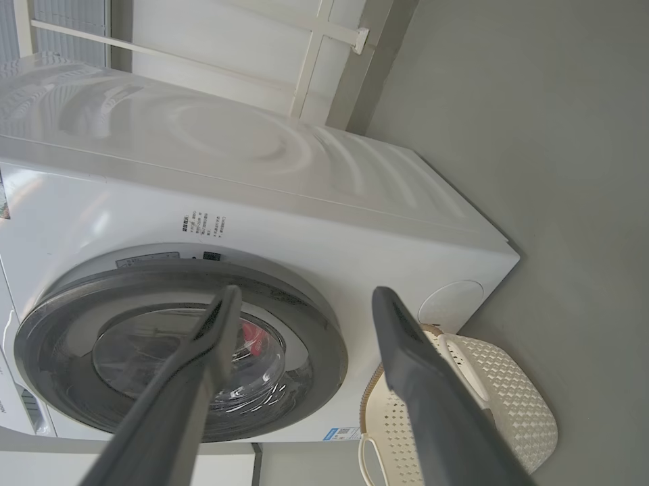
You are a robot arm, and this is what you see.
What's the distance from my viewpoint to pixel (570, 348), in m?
0.440 metres, roughly.

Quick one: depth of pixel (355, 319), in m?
About 0.509 metres from the camera.

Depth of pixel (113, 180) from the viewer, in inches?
Approximately 12.7 inches.

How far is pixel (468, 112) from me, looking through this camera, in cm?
Approximately 70.8 centimetres.

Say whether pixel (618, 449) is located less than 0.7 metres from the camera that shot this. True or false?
True

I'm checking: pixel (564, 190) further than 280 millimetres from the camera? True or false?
True

